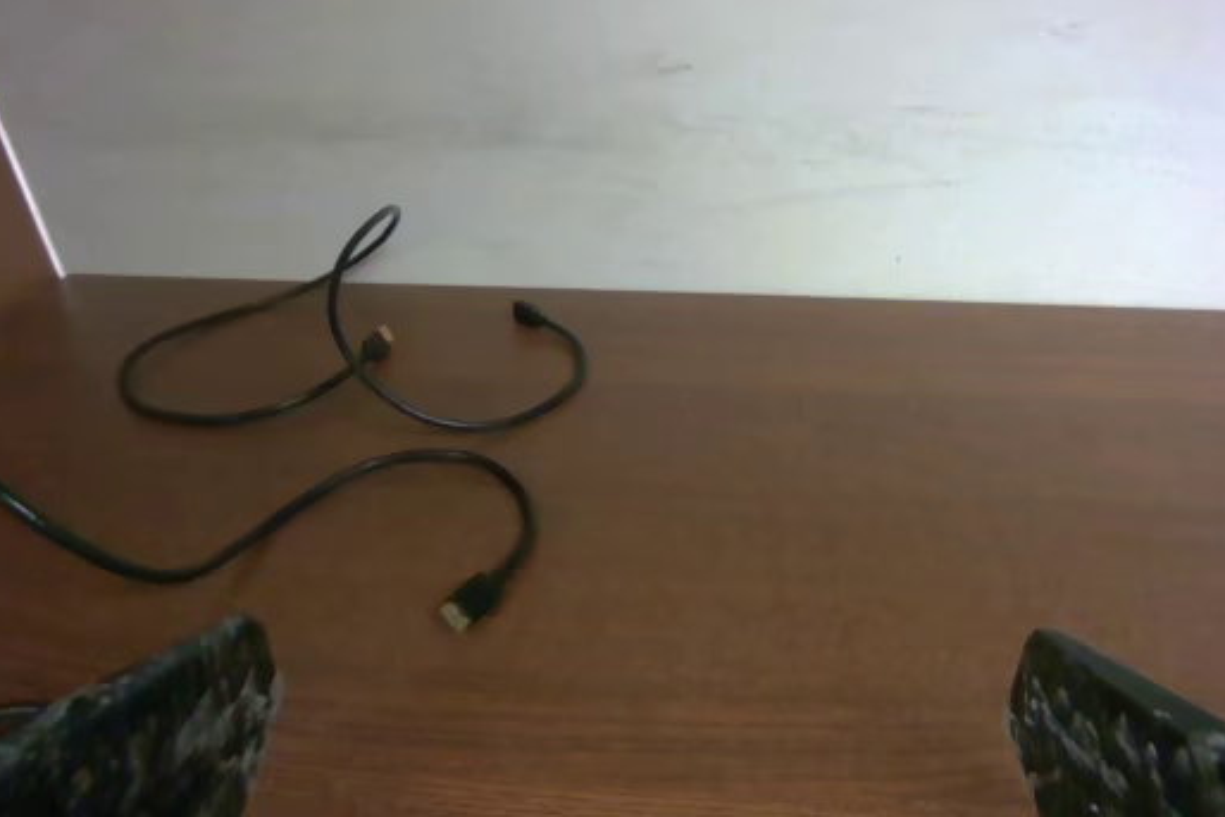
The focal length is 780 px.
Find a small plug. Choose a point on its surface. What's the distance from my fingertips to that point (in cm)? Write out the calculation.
Where the fingertips would meet: at (653, 664), depth ≈ 9.5 cm
Small plug: at (470, 606), depth ≈ 32.7 cm
Ahead = object depth − fingertip depth = 32.7 − 9.5 = 23.2 cm
Right of the fingertips ≈ -8.0 cm
Down from the fingertips ≈ 5.8 cm
Total distance = √(ahead² + right² + down²) = √(23.2² + (-8.0)² + 5.8²) = 25.2 cm
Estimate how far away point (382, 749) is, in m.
0.274
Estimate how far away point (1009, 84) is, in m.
0.537
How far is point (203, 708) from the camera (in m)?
0.079
